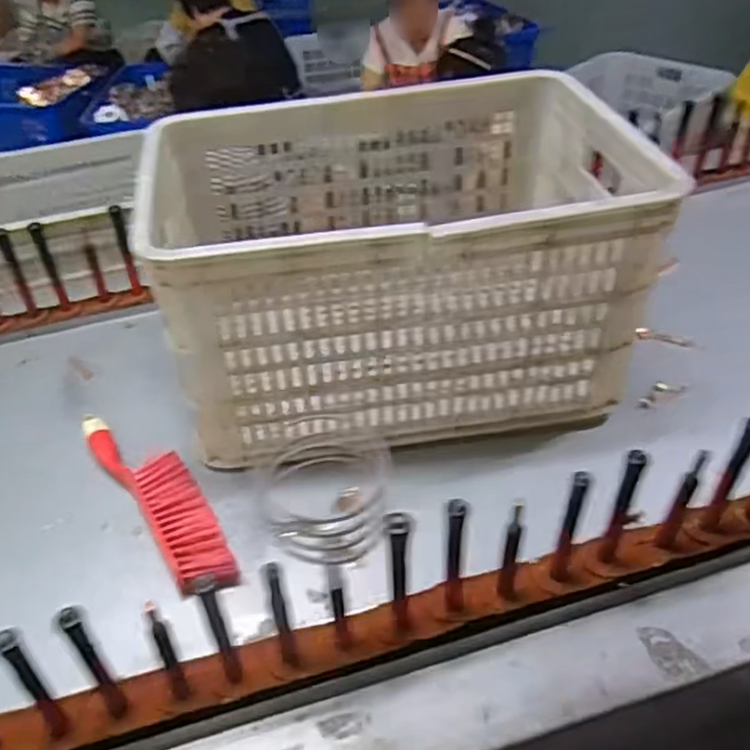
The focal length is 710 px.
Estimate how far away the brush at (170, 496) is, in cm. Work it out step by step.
Opposite edges: (95, 416), (204, 586)
True size parallel to the image plane: about 21.8 cm
Size in the image = sqrt((204 - 95)^2 + (586 - 416)^2) = 202 px
Depth = focal length * true size / size in the image = 710 * 21.8 / 202 = 76.6 cm
